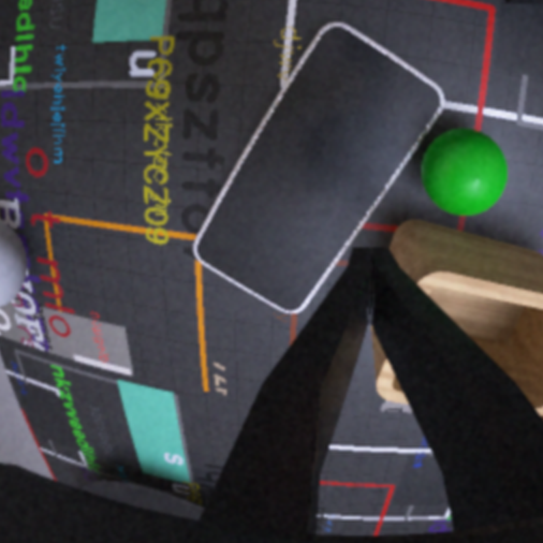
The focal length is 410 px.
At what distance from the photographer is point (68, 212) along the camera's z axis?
0.765 ft

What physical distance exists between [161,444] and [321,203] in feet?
0.77

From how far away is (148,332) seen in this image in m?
0.26

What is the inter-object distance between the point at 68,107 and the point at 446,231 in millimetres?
218

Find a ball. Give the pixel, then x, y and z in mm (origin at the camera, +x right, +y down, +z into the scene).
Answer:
(465, 171), at (77, -39, 148)

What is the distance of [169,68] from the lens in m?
0.19

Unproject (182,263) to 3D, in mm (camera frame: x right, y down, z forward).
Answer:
(-50, -4, 232)

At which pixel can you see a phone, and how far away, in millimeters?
(317, 167), 189 millimeters

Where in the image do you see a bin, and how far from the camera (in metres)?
(497, 324), 0.213 metres

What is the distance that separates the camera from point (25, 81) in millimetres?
204

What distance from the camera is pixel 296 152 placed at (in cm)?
18.7

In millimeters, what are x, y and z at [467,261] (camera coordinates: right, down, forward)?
(80, -3, 157)

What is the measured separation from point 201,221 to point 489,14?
0.18 metres

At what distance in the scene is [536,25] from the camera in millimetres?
145

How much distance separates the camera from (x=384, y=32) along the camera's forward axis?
16.3cm

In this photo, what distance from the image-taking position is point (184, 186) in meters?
0.21
